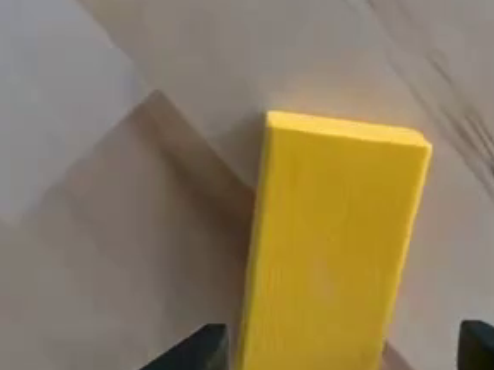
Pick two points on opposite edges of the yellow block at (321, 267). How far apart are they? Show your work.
Physical span ≈ 2.8 cm
Endpoints: (251, 259), (397, 277)
Apparent span = √((397 - 251)² + (277 - 259)²) = 147 px
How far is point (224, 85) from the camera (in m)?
0.105
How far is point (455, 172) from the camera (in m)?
0.114
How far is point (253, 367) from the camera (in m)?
0.113
